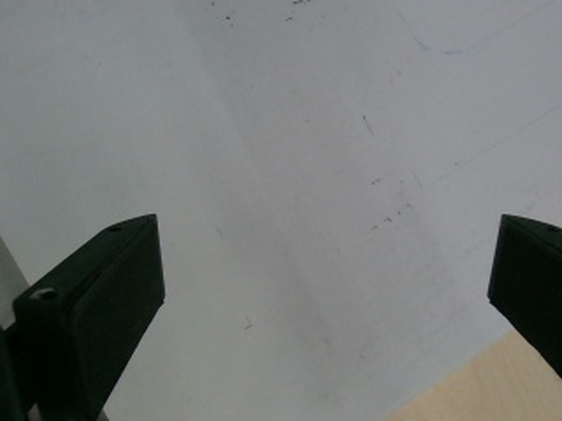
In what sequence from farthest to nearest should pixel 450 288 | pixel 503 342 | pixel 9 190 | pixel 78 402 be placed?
1. pixel 503 342
2. pixel 450 288
3. pixel 9 190
4. pixel 78 402

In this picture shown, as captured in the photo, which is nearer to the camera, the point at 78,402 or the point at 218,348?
the point at 78,402

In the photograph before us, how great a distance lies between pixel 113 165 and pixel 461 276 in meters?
0.247

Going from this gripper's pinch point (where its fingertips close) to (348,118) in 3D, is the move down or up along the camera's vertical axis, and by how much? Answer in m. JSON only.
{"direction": "up", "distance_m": 0.070}

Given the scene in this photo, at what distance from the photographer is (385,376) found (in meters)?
0.258

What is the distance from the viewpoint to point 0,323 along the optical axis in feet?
1.175

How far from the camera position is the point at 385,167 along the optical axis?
264mm

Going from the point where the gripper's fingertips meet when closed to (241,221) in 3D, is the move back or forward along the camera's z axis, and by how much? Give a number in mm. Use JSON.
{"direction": "forward", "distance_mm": 138}

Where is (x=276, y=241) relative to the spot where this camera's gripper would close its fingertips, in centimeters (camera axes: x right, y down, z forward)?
(-1.4, 1.4, 14.1)

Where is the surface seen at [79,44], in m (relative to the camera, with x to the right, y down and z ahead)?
(-0.126, -0.105, 0.242)

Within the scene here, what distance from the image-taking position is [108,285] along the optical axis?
7.1 cm

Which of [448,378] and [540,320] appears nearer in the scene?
[540,320]

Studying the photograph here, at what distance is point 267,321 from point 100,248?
18.5 cm

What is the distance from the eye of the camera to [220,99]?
25.2 cm

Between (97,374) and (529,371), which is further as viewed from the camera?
(529,371)

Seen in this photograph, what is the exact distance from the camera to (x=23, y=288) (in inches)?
14.18

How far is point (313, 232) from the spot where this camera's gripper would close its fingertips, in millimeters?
144

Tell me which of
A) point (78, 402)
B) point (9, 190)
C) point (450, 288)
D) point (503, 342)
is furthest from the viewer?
point (503, 342)

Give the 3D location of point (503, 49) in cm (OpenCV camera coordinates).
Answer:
(16.7, -12.1, 28.1)

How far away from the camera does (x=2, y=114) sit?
0.235m

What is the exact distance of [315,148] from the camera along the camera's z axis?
0.259 meters

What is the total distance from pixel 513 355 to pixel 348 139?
211 millimetres

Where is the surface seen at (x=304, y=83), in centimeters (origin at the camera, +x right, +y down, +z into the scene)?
(1.6, -8.7, 25.9)

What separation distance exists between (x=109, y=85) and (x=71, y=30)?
4.1 centimetres

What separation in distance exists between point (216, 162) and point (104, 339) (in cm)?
18.8

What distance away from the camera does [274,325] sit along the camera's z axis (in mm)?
250

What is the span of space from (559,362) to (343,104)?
0.215 metres
